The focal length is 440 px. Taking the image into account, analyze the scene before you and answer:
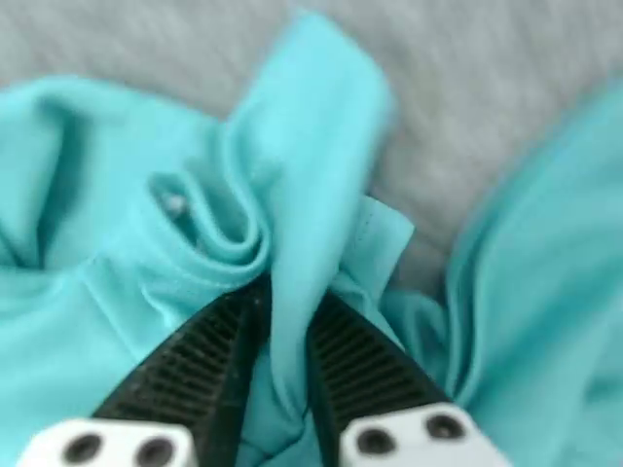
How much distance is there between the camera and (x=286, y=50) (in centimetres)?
11.2

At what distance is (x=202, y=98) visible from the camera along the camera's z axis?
117 millimetres

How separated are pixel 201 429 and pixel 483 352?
0.090 m

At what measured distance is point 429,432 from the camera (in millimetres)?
77

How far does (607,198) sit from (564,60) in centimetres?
4.0

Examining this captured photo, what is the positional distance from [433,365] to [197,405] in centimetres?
8.0

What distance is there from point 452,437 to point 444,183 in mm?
73

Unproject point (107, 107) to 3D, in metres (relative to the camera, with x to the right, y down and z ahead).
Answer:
(-0.051, -0.031, 0.114)

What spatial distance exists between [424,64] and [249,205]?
59mm

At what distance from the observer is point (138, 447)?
0.071m

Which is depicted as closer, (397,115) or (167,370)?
(167,370)

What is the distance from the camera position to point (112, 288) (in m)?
0.127

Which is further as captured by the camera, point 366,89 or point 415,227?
point 415,227

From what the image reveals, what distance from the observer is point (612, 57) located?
0.115 meters

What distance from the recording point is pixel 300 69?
0.112 metres

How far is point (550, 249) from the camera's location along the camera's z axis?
0.420ft

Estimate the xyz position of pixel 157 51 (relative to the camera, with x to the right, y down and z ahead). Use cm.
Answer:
(-3.8, -4.5, 11.4)

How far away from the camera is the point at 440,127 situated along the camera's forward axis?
0.123 m

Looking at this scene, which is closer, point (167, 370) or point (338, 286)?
point (167, 370)

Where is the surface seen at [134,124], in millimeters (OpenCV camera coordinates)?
(-45, -27, 117)
